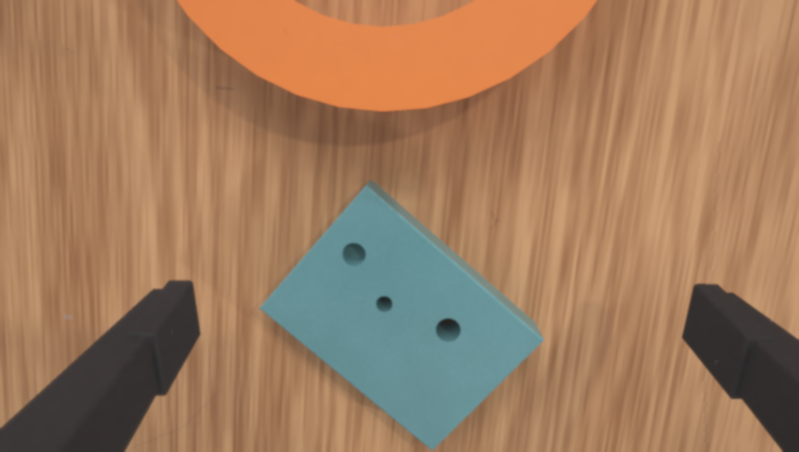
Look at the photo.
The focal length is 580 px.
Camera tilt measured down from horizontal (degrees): 78
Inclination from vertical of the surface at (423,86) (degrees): 90
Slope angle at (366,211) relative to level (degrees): 0
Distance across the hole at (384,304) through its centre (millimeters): 4
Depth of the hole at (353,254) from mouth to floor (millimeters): 5
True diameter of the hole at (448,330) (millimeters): 6
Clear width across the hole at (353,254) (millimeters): 6
